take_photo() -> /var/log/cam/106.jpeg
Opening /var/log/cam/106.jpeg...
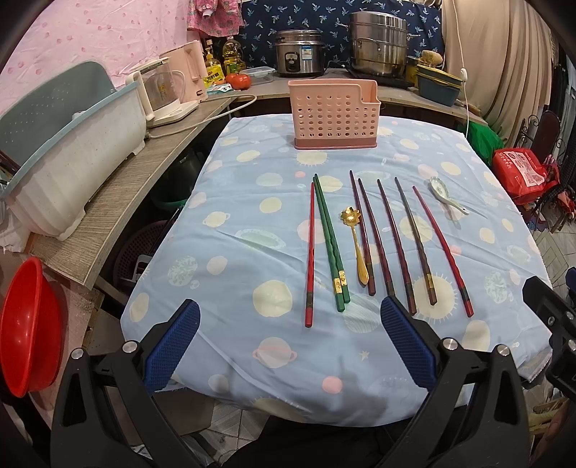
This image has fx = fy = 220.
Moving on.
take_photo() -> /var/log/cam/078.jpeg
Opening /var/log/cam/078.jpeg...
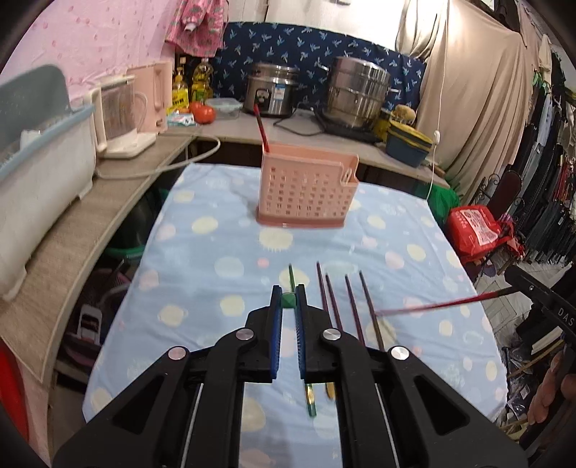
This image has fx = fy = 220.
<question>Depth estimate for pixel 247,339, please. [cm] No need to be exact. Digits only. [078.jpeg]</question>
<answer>7</answer>
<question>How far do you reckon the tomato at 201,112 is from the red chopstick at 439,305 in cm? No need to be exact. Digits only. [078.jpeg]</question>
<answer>95</answer>
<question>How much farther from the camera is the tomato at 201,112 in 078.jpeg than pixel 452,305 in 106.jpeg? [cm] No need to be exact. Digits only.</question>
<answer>51</answer>
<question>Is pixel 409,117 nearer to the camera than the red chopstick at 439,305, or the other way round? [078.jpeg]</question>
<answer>red chopstick at 439,305</answer>
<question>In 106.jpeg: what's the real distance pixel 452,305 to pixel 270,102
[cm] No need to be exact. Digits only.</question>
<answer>85</answer>
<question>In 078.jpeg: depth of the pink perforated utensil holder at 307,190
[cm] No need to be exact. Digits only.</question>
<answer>39</answer>
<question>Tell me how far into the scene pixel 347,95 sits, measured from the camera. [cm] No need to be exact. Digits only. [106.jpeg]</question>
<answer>35</answer>
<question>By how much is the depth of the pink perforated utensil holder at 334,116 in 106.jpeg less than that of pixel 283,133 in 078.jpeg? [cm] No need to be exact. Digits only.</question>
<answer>39</answer>
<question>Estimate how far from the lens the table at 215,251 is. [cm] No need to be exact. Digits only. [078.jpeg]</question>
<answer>36</answer>
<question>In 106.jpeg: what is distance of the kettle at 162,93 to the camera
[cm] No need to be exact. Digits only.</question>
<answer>49</answer>
